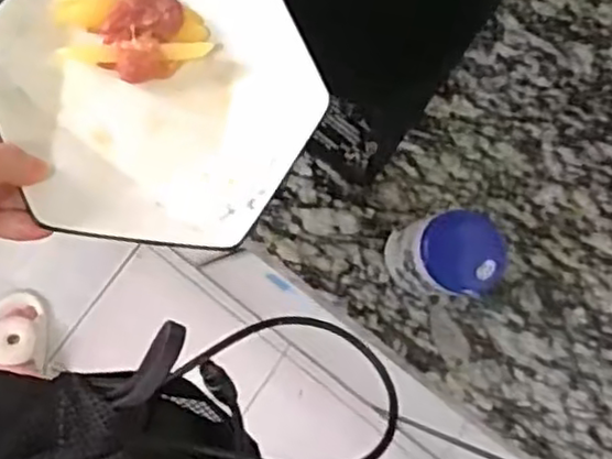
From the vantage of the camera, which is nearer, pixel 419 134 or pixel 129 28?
pixel 129 28

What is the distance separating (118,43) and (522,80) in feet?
1.25

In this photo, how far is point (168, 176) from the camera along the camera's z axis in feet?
1.37

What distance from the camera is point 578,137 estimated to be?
661mm

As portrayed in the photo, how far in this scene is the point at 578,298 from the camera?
2.112ft

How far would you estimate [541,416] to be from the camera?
0.62 m

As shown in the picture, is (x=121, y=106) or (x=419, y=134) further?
(x=419, y=134)

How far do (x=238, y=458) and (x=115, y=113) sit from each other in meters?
0.20

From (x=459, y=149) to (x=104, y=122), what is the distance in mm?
328

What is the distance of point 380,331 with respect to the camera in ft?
1.95

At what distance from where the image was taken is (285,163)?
1.410ft

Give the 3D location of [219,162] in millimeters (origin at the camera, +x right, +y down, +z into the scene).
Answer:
(-53, -41, 428)

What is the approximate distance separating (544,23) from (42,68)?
1.493 feet

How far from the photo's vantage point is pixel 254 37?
44.1 cm

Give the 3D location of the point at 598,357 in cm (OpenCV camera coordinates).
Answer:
(21.7, 9.1, 64.4)

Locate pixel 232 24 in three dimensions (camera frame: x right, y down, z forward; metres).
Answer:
(-0.046, -0.130, 0.440)

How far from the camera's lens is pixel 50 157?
1.278 ft

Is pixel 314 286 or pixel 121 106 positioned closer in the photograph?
pixel 121 106

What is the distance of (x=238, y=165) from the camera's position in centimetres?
42.8

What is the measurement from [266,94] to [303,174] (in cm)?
15.5

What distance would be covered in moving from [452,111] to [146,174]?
313 millimetres
